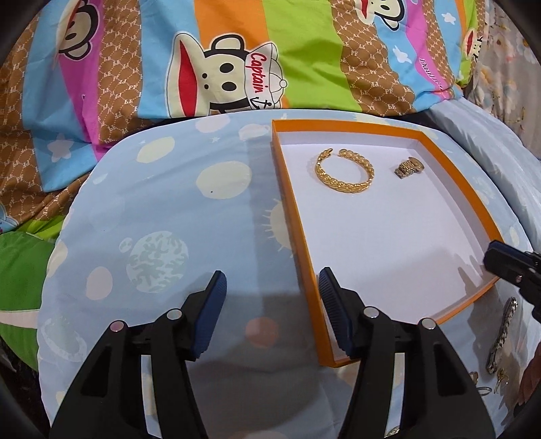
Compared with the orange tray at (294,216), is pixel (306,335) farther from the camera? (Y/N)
N

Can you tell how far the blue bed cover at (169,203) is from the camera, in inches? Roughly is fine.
6 inches

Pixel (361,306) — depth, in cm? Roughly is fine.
8 centimetres

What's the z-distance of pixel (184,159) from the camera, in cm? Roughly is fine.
20 centimetres

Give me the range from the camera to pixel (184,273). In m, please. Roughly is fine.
0.13 metres

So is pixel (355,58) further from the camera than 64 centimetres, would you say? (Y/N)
N

